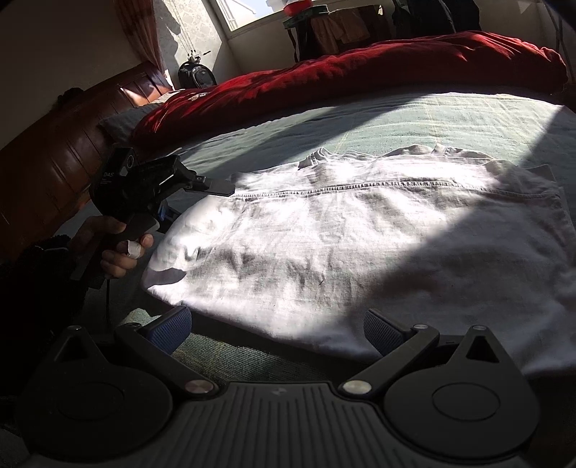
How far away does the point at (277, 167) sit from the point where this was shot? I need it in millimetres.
408 millimetres.
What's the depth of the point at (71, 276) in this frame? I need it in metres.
0.251 metres.
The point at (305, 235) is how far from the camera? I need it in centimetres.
25.5 centimetres.
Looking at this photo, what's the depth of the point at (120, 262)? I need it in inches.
10.6 inches.
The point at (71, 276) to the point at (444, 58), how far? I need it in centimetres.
88.8 centimetres.
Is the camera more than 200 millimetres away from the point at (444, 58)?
Yes.
